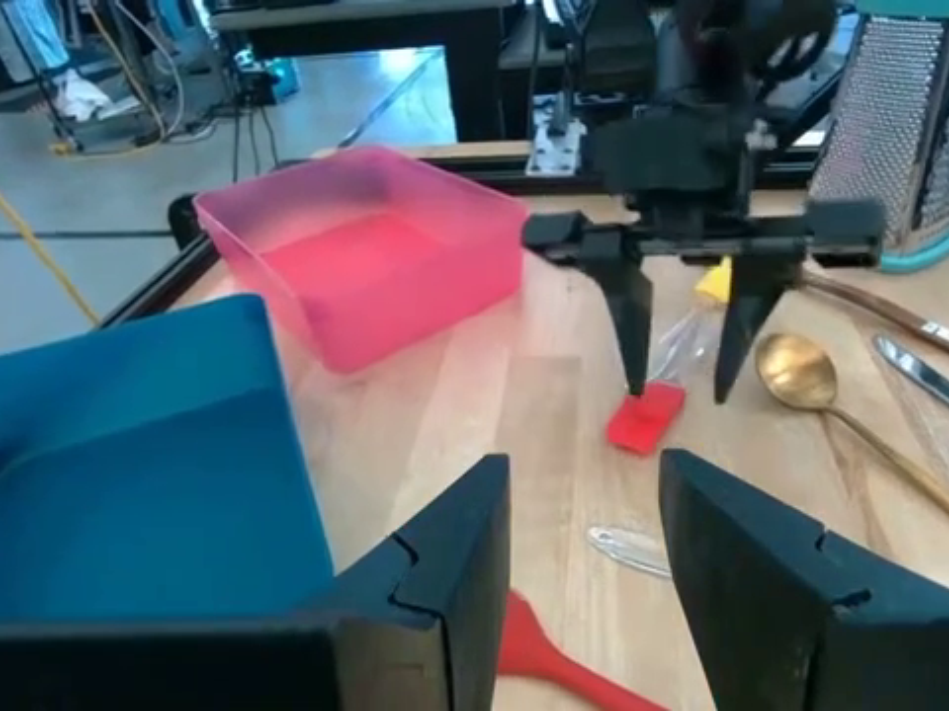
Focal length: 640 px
| Euclidean distance to the gold spoon @ (x=793, y=362) from fingertips (m) | 0.303 |
| the red spoon @ (x=528, y=658) height off gripper centerline, wrist view (m; count down as positive) | +0.145 |
| the red spoon @ (x=528, y=658) depth (m) | 0.257 |
| the red spoon @ (x=528, y=658) offset from gripper (L/R) (m; count right as positive) | -0.007 |
